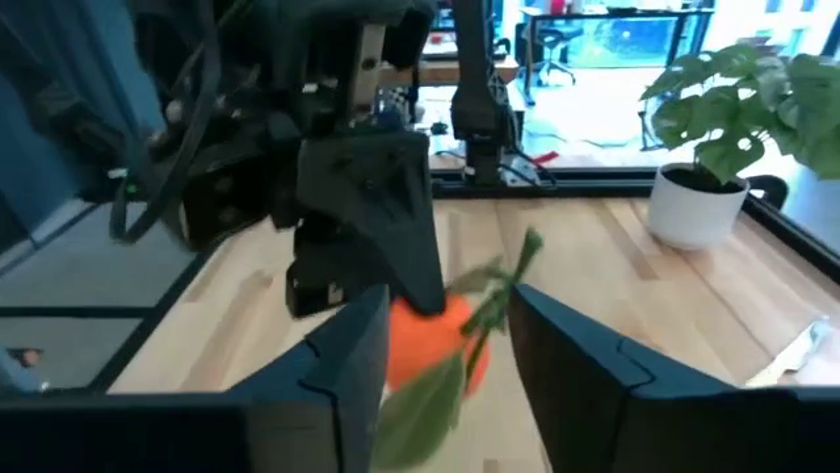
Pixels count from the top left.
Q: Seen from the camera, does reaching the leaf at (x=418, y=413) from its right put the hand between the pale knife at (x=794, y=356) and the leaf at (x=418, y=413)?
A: yes
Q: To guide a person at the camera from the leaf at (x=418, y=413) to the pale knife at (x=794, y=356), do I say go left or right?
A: right
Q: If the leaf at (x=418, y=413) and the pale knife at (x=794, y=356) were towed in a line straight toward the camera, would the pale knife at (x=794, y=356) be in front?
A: no
